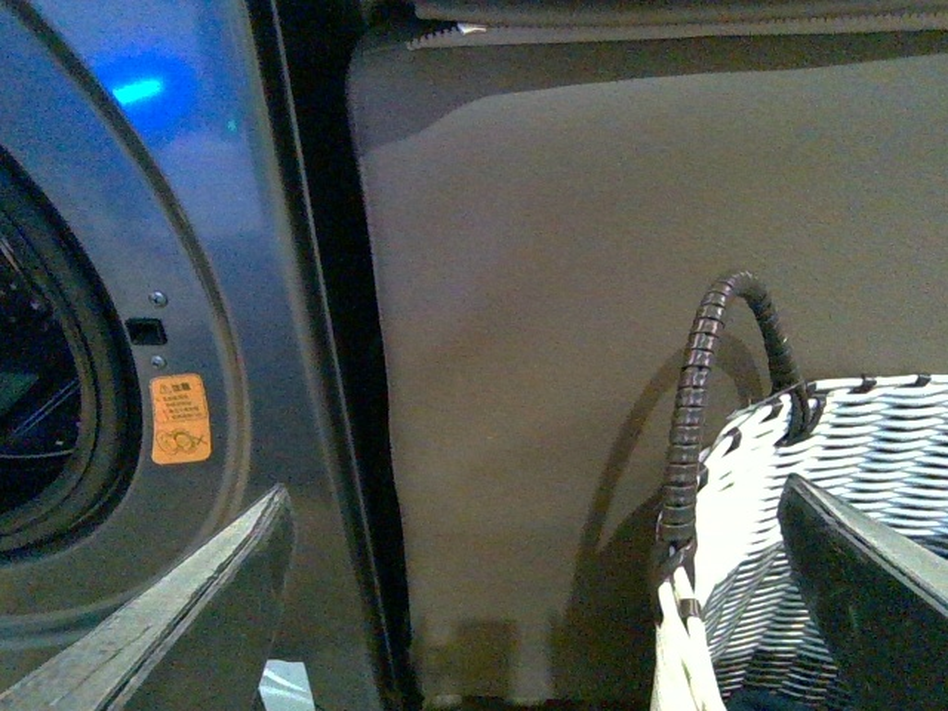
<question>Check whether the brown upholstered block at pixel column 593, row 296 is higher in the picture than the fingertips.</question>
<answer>yes</answer>
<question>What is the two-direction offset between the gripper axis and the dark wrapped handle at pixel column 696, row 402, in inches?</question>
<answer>2.5 inches to the right, then 1.5 inches down</answer>
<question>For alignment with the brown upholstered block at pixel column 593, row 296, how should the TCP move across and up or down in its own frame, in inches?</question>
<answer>2.0 inches to the right, then 2.0 inches down</answer>
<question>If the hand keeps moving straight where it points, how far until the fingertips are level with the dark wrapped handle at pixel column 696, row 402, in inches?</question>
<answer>~3.4 inches</answer>
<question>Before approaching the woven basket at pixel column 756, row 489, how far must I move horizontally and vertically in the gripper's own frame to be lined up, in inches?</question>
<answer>5.2 inches to the right, then 5.2 inches down</answer>
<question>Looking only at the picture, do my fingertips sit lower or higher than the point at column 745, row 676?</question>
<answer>higher</answer>
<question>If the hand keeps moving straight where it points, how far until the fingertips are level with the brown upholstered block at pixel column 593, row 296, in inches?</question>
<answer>~7.8 inches</answer>
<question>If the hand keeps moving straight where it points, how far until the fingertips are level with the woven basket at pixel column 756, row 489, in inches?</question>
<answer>~5.7 inches</answer>
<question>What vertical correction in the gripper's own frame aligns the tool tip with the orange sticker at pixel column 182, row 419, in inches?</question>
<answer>4.8 inches down</answer>
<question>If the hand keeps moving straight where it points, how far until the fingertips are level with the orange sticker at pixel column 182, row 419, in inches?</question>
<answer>~7.5 inches</answer>
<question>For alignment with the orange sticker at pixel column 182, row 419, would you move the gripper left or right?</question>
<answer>left</answer>
